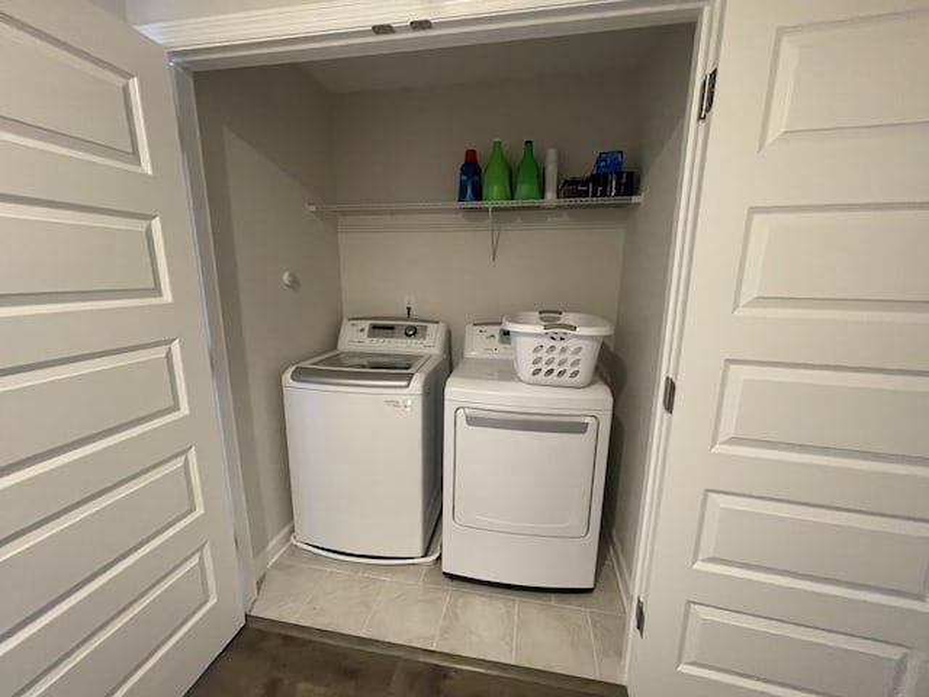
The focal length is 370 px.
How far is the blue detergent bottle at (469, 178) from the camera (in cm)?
188.8
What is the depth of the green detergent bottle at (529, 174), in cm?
183.9
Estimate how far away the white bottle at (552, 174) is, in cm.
182.6
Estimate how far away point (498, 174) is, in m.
1.850
